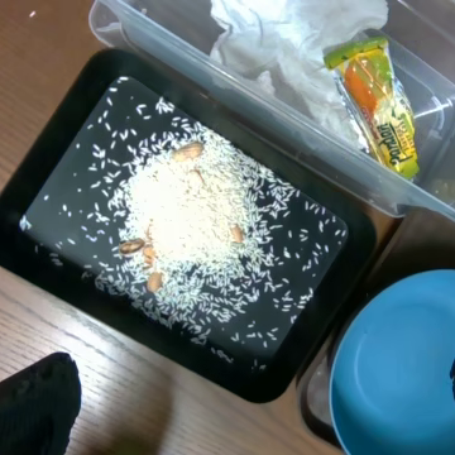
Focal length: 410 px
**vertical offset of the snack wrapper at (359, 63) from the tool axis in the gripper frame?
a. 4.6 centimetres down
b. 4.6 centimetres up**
b.

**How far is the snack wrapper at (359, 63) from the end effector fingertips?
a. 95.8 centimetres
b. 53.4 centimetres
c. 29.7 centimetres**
c.

